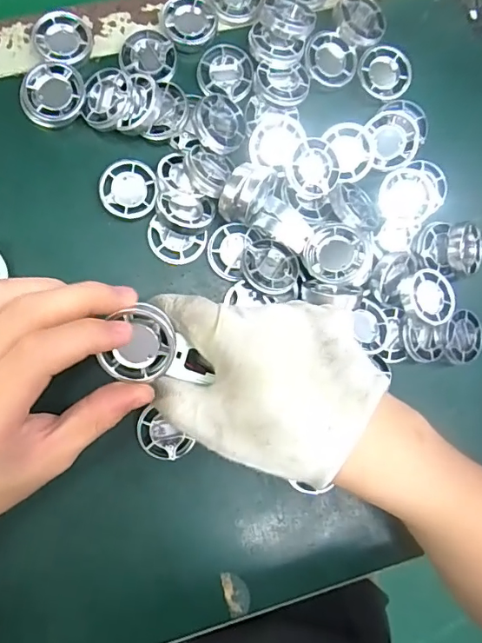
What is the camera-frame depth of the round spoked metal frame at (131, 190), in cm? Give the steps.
Edge pixels: (127, 159), (127, 220)
True span across the view ≈ 4.1 cm
Apparent span = 220 − 159 = 61 px
Focal length ≈ 490 px
Distance = focal length × true span / apparent span = 490 × 4.1 / 61 = 32.9 cm
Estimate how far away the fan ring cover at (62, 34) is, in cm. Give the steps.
Edge pixels: (31, 37), (93, 37)
True span across the view ≈ 4.3 cm
Apparent span = 93 − 31 = 62 px
Distance = focal length × true span / apparent span = 490 × 4.3 / 62 = 34.0 cm
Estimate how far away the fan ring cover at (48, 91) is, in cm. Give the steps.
Edge pixels: (52, 62), (52, 128)
True span across the view ≈ 4.4 cm
Apparent span = 128 − 62 = 66 px
Distance = focal length × true span / apparent span = 490 × 4.4 / 66 = 32.7 cm
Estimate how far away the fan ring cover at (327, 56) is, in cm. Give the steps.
Edge pixels: (330, 31), (330, 88)
True span across the view ≈ 4.0 cm
Apparent span = 88 − 31 = 57 px
Distance = focal length × true span / apparent span = 490 × 4.0 / 57 = 34.4 cm
